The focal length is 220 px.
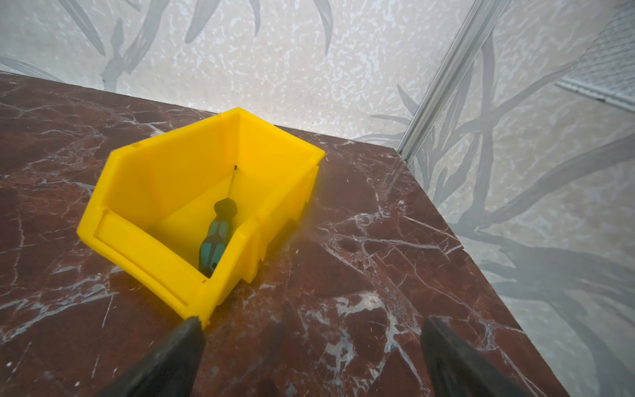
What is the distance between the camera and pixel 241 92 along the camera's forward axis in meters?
0.439

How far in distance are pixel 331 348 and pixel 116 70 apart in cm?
52.4

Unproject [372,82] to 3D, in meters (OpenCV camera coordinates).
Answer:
(0.126, -0.228, 0.463)

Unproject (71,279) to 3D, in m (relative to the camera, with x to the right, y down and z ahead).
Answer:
(-0.186, 0.058, 0.172)

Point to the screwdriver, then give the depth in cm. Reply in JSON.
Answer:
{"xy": [217, 234], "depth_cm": 20.1}

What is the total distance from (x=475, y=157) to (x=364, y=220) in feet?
0.819

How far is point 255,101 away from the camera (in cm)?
45.3

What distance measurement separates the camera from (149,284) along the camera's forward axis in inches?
6.00

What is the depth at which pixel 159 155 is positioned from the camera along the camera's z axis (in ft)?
0.659

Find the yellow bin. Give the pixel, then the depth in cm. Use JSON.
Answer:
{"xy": [164, 171], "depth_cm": 21.2}

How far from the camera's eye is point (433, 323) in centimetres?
8.7

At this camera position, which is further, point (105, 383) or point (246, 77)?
point (246, 77)

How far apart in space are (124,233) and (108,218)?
0.019 metres

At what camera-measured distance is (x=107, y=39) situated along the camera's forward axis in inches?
14.27

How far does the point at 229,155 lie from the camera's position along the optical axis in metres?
0.280

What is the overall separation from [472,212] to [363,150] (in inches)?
8.71

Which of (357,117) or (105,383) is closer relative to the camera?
(105,383)

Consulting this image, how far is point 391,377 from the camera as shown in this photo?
179mm

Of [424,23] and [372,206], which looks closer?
[372,206]
